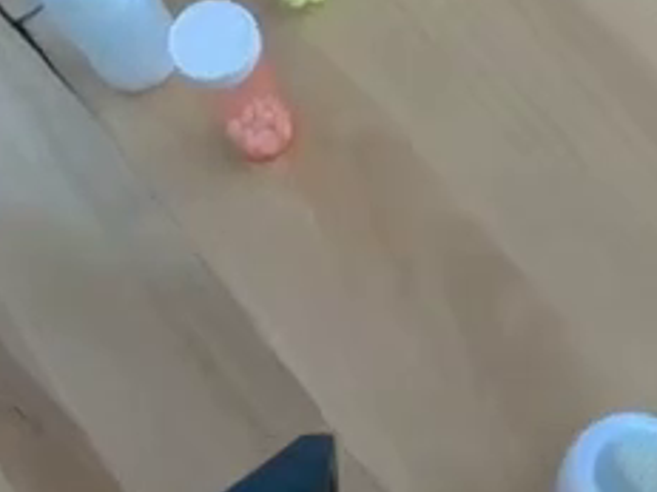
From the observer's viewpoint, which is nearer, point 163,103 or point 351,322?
point 351,322

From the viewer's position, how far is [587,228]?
300 mm

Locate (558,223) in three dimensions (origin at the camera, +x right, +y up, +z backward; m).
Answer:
(0.078, 0.007, -0.302)

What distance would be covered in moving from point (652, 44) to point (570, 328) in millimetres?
108

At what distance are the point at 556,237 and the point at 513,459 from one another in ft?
0.25

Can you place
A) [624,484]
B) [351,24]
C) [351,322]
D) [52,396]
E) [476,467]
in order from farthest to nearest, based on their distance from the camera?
[52,396]
[351,24]
[351,322]
[476,467]
[624,484]

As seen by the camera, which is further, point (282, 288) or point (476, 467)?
point (282, 288)

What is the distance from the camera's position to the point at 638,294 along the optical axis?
0.949 feet

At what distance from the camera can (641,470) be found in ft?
0.70

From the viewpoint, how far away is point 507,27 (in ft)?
1.08

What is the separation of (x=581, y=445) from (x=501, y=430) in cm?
6.3

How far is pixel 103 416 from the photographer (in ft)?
1.53

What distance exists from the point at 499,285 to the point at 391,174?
5.4cm

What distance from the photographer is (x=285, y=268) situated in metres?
0.31

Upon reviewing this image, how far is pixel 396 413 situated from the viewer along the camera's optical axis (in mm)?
291

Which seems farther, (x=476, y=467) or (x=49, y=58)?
(x=49, y=58)

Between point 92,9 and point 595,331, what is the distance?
0.621 ft

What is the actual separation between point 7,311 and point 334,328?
255mm

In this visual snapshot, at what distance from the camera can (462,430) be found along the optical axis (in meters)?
0.28

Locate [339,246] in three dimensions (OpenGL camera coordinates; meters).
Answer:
(0.005, 0.000, -0.313)

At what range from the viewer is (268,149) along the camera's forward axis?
1.071 feet

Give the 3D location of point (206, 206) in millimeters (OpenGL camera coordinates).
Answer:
(-41, 13, -328)

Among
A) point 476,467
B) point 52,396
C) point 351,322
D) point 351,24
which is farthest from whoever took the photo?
point 52,396
